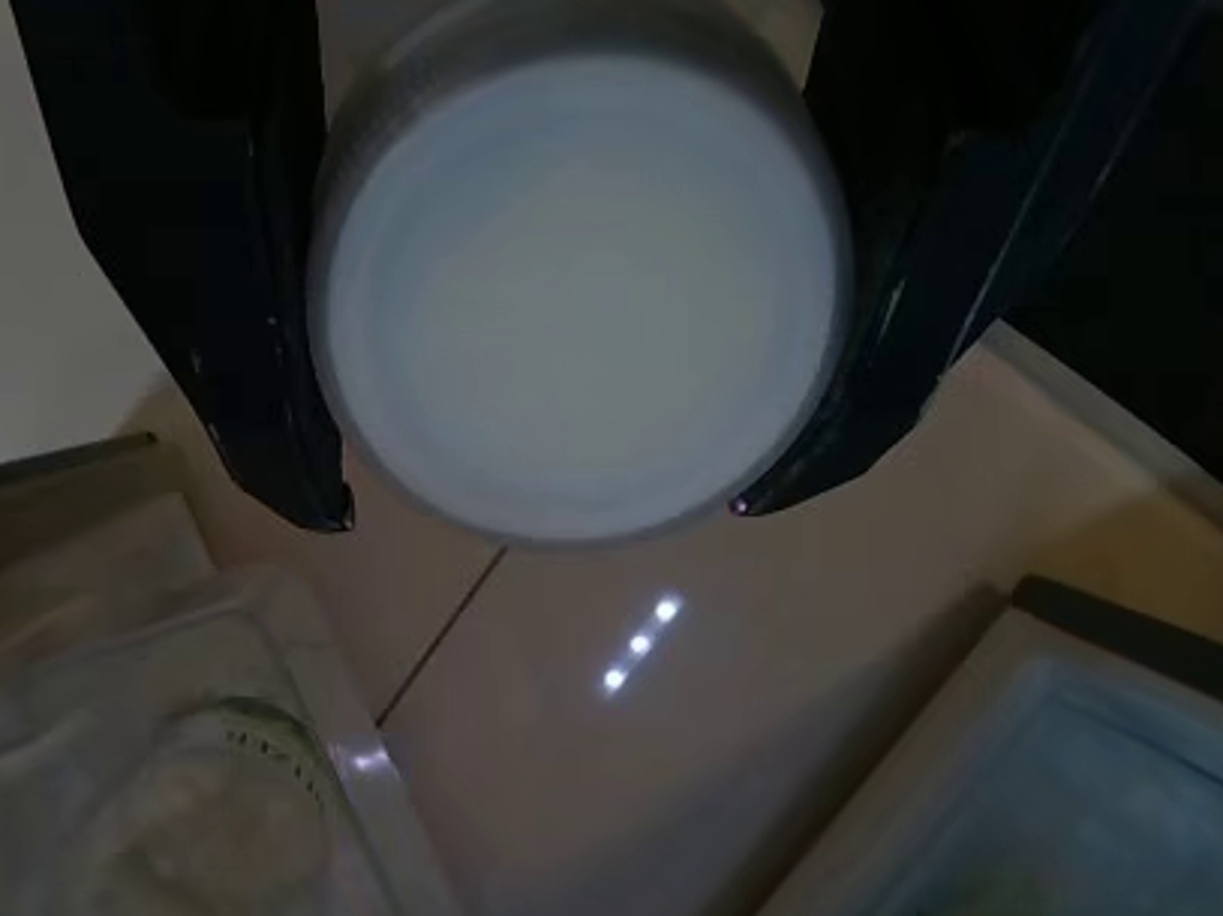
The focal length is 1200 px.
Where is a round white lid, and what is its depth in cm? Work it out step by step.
Position in the image: (578, 274)
Opposite edges: (317, 295), (842, 295)
Apparent size = 842 - 317 = 525 px
Actual size: about 3.3 cm
Depth = focal length * actual size / apparent size = 1200 * 3.3 / 525 = 7.5 cm
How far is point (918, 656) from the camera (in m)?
0.770
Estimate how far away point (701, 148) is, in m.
0.069
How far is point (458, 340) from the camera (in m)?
0.077
